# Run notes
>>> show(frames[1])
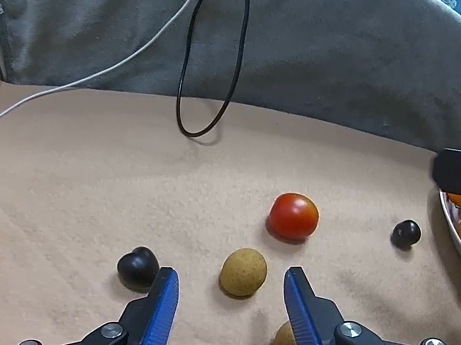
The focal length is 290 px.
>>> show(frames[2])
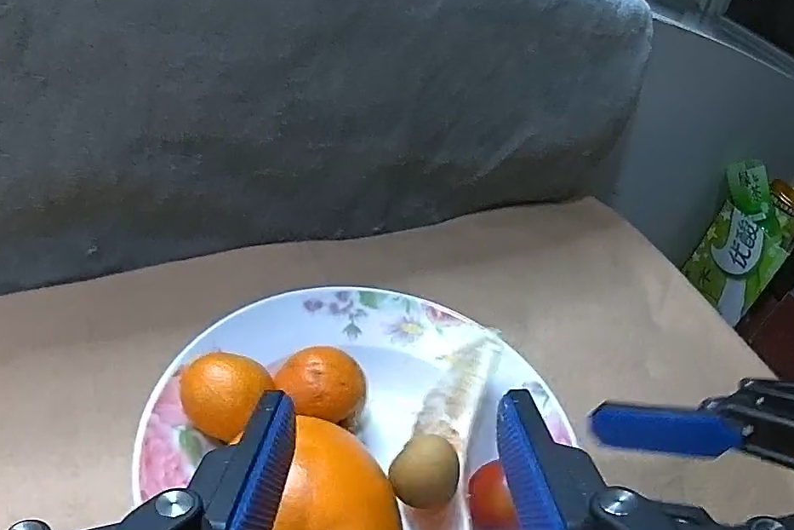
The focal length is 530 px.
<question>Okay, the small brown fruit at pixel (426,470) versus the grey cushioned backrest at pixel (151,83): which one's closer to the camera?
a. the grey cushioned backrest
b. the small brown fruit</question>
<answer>b.</answer>
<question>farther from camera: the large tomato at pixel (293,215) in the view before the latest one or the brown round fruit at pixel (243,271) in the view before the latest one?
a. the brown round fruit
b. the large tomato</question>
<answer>b.</answer>
